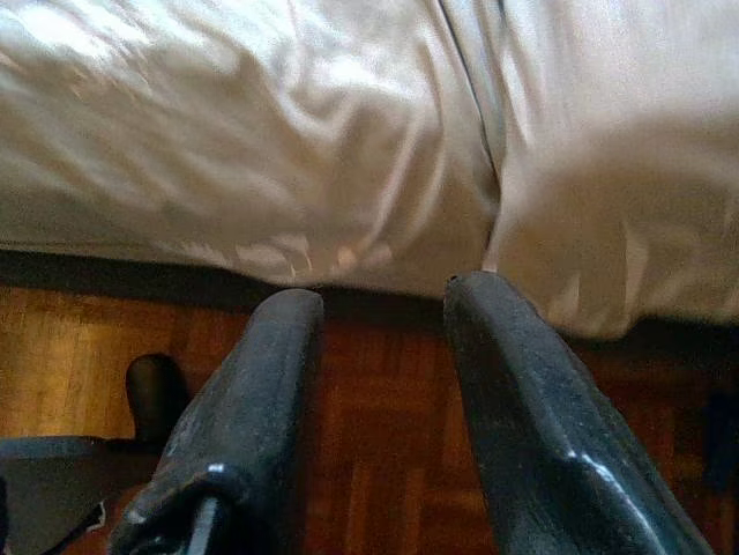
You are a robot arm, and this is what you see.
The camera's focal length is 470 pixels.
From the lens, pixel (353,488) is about 68.1 cm away.
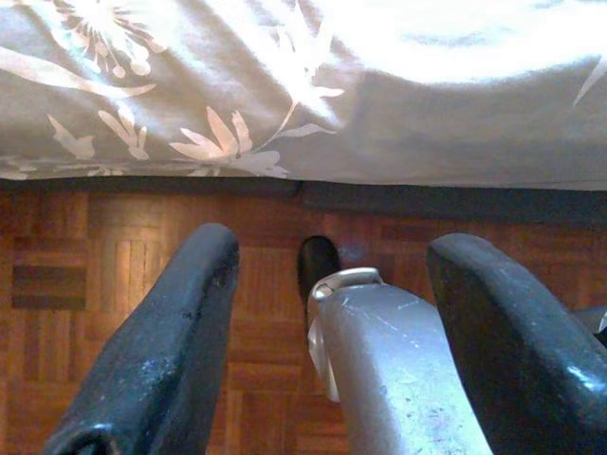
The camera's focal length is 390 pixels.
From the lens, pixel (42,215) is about 66.1 cm away.
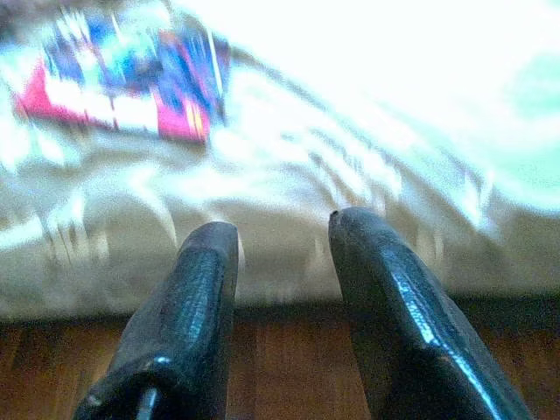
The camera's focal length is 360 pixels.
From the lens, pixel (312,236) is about 36.6 cm away.
